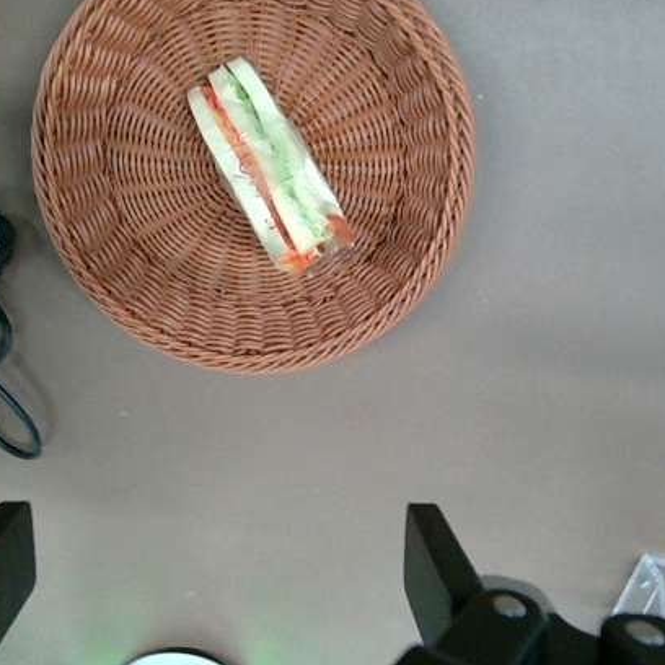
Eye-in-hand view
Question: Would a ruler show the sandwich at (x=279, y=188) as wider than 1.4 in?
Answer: yes

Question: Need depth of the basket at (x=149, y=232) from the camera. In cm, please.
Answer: Estimated at 48.4 cm.

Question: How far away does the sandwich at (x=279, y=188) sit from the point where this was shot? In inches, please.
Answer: 14.6 in or so.

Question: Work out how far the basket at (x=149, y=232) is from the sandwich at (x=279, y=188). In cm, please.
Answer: The distance is about 15.0 cm.

